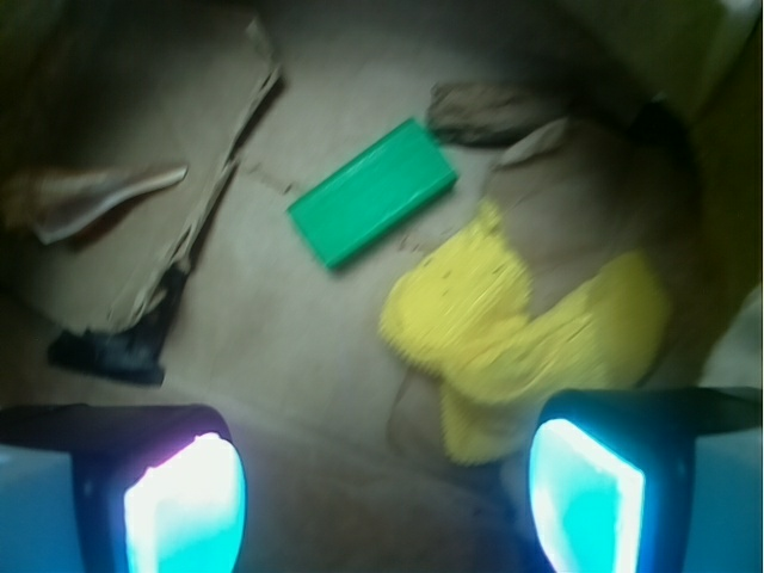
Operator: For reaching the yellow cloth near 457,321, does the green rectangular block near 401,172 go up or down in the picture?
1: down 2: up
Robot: 1: down
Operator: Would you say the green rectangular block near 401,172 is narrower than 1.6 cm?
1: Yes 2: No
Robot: 2: No
